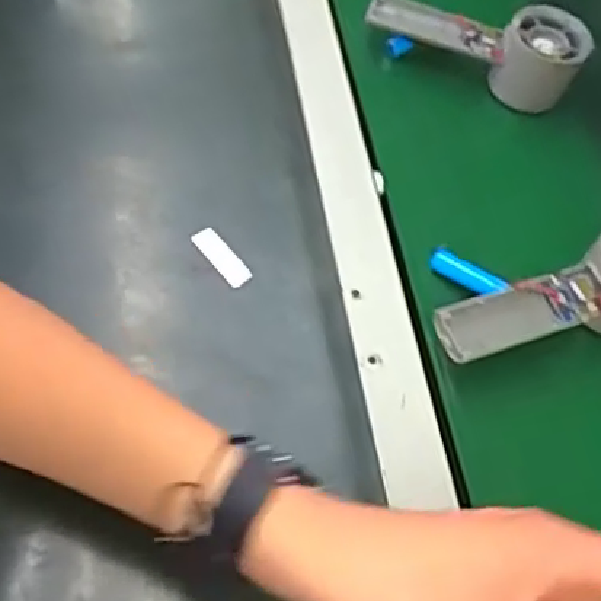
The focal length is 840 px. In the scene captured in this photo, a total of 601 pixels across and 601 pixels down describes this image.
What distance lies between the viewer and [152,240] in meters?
0.530

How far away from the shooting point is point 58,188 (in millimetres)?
534

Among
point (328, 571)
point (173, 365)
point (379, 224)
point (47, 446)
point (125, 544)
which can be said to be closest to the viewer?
point (328, 571)

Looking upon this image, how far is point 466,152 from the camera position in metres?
0.660

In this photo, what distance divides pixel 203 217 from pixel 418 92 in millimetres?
226

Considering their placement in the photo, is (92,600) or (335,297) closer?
(92,600)

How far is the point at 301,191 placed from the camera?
0.559 meters

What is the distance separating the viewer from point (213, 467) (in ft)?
1.184

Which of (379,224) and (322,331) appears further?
(379,224)

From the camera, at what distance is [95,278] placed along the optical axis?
51.2 centimetres

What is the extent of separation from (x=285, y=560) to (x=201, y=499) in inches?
1.69

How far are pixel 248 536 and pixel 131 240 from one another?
0.238 m

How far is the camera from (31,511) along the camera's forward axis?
1.437ft

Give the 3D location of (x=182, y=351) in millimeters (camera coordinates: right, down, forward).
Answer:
(-71, 30, 497)

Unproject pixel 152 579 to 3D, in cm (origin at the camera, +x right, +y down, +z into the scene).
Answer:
(-7.8, 14.5, 43.9)

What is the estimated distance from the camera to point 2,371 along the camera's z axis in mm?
378

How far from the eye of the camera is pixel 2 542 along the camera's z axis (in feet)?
1.397

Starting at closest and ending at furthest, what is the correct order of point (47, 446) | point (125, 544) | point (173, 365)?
point (47, 446)
point (125, 544)
point (173, 365)

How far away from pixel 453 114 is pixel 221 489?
0.409m

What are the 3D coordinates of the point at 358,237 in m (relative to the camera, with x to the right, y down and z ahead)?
(0.038, -0.042, 0.562)

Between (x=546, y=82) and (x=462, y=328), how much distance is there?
0.736ft

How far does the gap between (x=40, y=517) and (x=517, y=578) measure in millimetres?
242

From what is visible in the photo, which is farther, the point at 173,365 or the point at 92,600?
the point at 173,365
